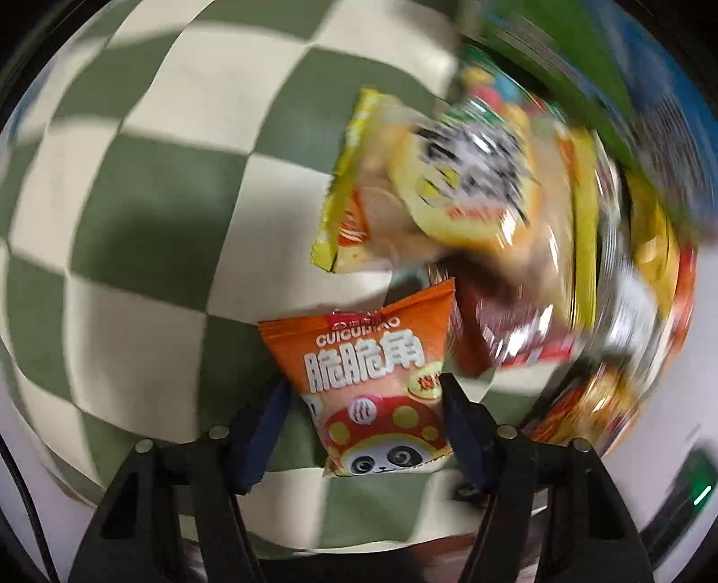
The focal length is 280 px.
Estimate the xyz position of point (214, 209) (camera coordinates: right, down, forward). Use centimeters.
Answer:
(-5.4, -3.5, 8.6)

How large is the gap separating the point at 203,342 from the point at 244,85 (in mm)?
104

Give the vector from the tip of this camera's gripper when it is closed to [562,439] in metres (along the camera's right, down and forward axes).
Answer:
(0.140, 0.059, 0.007)

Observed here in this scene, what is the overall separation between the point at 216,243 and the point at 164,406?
0.070 meters

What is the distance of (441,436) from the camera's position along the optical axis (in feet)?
0.293

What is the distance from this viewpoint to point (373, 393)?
9.1cm

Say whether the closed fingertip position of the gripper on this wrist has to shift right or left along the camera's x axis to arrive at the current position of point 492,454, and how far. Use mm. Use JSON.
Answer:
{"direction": "right", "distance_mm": 35}

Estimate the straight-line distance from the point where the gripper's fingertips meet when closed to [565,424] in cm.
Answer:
14.7

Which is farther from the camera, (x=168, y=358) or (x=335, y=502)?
(x=335, y=502)

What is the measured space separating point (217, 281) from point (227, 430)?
2.08 inches

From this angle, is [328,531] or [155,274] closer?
[155,274]

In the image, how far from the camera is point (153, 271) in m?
0.082

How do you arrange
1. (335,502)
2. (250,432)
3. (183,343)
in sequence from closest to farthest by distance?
(250,432) < (183,343) < (335,502)

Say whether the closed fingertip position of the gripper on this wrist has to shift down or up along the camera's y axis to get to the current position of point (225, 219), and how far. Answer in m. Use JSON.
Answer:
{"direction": "up", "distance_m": 0.066}

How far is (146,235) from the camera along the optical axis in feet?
0.257

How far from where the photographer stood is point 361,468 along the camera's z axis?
0.301 ft

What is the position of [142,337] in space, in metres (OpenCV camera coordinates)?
(-0.084, 0.013, 0.081)

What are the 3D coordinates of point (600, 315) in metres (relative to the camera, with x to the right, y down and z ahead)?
(0.147, 0.007, 0.124)

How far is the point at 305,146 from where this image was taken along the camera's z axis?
0.093 metres

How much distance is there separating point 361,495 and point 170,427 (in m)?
0.101

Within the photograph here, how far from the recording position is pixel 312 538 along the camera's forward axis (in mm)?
117

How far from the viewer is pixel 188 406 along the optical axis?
0.091 meters

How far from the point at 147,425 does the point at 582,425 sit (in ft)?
0.843

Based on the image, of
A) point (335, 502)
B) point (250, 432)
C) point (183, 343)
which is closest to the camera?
point (250, 432)

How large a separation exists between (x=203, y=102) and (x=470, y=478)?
156mm

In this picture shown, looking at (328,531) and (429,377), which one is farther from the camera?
(328,531)

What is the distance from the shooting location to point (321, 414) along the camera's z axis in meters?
0.093
